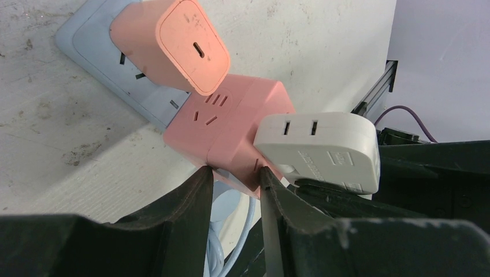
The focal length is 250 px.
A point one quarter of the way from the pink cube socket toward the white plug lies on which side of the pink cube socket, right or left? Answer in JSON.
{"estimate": "right"}
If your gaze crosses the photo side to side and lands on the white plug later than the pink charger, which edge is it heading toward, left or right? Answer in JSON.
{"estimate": "right"}
